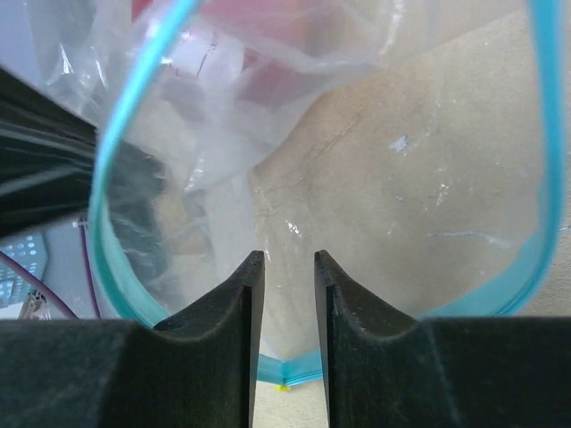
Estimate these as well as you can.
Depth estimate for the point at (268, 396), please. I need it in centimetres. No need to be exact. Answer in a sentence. The distance from the camera to the point at (268, 396) is 23 cm.
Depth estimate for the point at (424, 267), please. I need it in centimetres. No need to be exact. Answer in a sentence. The distance from the camera to the point at (424, 267) is 14 cm.
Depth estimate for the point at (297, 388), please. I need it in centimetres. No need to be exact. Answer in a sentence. The distance from the camera to the point at (297, 388) is 21 cm.
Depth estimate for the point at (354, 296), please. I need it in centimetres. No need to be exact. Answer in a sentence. The distance from the camera to the point at (354, 296) is 9 cm.
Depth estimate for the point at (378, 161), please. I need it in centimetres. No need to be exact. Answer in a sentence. The distance from the camera to the point at (378, 161) is 16 cm.
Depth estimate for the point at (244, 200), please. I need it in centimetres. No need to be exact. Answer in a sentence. The distance from the camera to the point at (244, 200) is 23 cm.
